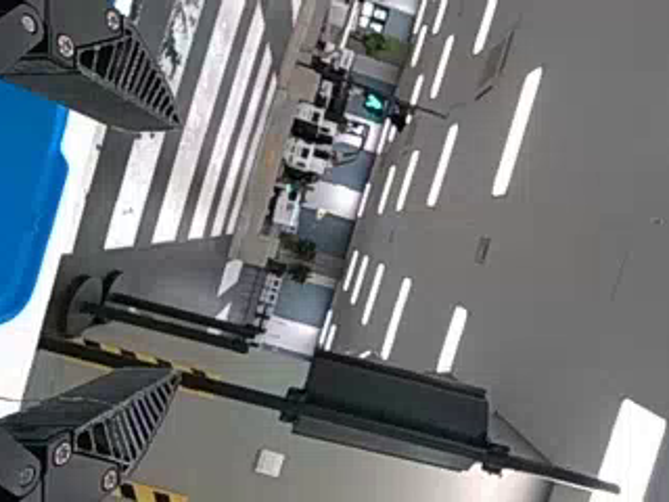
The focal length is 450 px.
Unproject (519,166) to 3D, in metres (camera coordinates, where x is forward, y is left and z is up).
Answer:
(4.028, -1.665, 0.763)

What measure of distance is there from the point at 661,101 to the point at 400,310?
4.50 metres

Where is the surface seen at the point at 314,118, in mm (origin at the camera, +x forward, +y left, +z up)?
(9386, 407, 2760)

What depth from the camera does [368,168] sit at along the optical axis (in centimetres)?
1247.0

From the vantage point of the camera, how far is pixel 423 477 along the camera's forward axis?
237.2 centimetres

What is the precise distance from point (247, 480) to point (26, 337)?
84.05 inches

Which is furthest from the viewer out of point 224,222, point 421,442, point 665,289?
point 224,222

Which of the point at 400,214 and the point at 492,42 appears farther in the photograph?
the point at 400,214

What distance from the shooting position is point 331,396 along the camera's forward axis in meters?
1.66

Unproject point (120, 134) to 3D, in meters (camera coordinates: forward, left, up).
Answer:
(2.249, 1.062, 0.577)

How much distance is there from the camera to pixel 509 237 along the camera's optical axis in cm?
382.4

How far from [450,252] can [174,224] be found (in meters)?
3.03

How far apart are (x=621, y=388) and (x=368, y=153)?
35.483ft

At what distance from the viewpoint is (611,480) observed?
6.751 feet

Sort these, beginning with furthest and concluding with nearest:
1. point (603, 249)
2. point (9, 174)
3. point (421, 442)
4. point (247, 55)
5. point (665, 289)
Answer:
1. point (247, 55)
2. point (603, 249)
3. point (665, 289)
4. point (421, 442)
5. point (9, 174)

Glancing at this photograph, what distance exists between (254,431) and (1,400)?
6.582 ft

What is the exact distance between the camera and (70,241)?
6.739ft

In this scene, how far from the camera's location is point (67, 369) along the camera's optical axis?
2.24m

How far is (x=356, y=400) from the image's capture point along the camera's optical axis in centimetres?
167.0

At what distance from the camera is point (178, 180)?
3.36 metres

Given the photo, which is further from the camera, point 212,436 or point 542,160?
point 542,160

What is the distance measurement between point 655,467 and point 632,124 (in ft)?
6.24

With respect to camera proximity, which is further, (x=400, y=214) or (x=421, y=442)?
(x=400, y=214)
